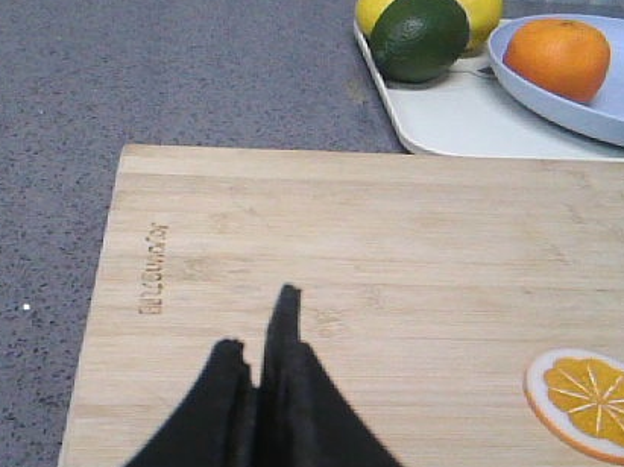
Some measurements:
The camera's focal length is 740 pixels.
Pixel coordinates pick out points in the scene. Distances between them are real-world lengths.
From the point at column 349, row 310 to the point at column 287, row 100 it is 25.5 centimeters.
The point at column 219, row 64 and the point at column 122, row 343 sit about 34.4 centimeters from each other.
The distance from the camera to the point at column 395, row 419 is 29.2 centimeters.
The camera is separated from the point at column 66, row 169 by 44.4 centimeters.
